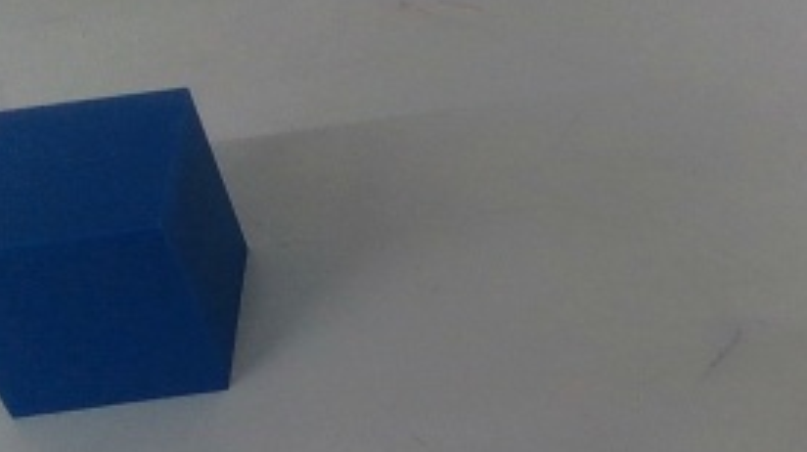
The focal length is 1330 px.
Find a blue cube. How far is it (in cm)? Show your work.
Location: (83, 256)
Edge pixels: (62, 103), (102, 403)
Size in pixels = sqrt((102 - 62)^2 + (403 - 103)^2) = 303 px
True size ≈ 6.9 cm
Distance from the camera = focal length * true size / size in pixels = 1330 * 6.9 / 303 = 30.3 cm
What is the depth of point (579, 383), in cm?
29.8
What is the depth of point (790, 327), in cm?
30.5
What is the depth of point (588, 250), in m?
0.331
